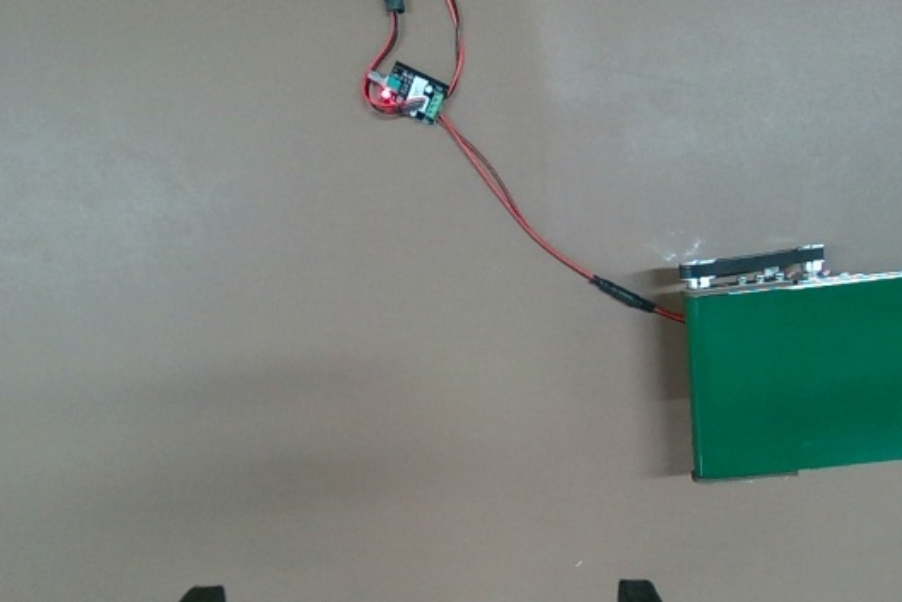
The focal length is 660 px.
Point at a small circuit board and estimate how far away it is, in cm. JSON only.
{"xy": [419, 91], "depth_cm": 54.3}
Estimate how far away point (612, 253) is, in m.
0.570
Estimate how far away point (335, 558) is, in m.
0.630
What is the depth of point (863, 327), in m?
0.504
